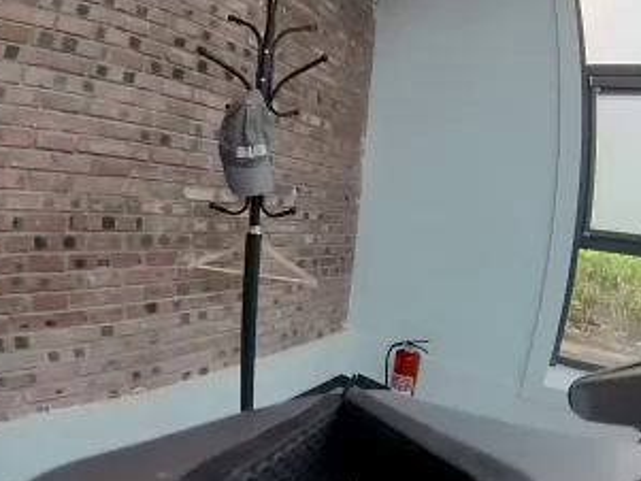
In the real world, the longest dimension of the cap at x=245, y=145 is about 257 mm.
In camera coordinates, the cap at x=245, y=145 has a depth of 796 mm.
